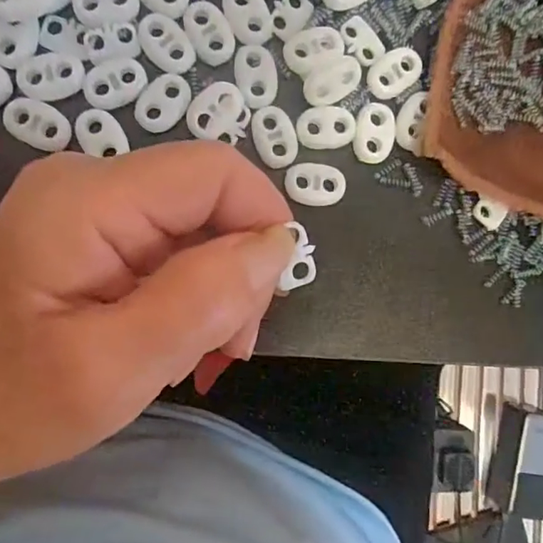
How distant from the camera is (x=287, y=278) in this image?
0.457 ft

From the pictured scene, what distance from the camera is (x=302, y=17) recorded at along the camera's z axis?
0.629 ft

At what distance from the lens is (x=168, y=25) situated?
0.18m

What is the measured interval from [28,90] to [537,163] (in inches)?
7.54

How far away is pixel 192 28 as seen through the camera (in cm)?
18.2

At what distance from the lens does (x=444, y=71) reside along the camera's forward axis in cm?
19.3

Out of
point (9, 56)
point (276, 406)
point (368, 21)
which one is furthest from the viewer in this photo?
point (276, 406)

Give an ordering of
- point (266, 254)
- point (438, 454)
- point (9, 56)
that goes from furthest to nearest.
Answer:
point (438, 454) → point (9, 56) → point (266, 254)

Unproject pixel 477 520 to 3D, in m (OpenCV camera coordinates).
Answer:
(0.272, 0.329, 0.672)

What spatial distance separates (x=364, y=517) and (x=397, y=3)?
0.30 meters

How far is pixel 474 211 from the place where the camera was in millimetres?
199

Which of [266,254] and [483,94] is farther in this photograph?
[483,94]

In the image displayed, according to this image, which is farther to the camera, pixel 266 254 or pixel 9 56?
pixel 9 56

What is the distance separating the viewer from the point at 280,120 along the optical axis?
0.19m

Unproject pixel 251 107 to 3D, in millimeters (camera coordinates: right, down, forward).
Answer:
(-7, -60, 186)

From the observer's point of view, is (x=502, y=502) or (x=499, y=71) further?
(x=502, y=502)

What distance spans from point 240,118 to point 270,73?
2.1cm

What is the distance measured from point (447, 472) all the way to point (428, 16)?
0.55 metres

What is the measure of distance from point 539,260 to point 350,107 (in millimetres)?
97

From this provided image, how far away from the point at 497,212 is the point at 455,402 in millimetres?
533

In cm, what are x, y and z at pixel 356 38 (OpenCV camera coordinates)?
(3.2, -8.9, 19.4)

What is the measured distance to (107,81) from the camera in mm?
178

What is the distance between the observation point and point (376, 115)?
0.19 meters
